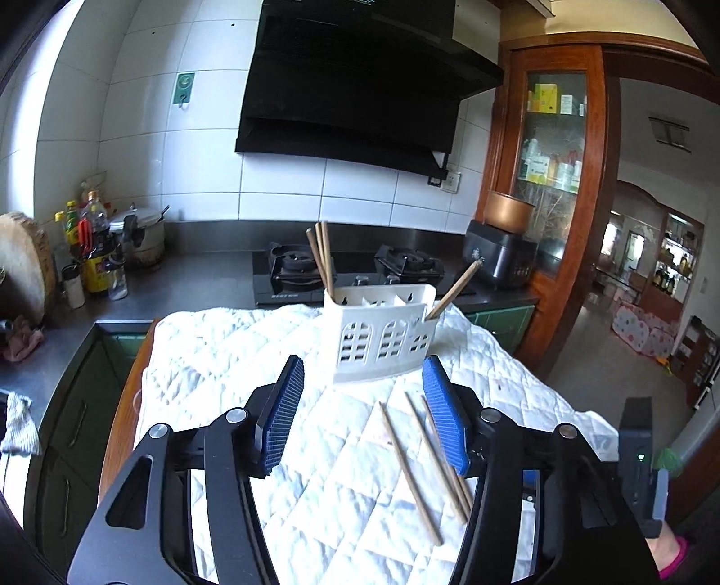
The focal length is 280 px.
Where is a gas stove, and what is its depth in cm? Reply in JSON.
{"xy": [286, 277], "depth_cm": 81.7}
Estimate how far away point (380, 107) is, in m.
0.902
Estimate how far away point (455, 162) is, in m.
1.229
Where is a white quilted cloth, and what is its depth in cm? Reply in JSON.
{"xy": [336, 508], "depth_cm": 23.4}
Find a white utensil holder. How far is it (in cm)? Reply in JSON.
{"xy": [378, 334], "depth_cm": 40.9}
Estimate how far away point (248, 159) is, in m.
0.899
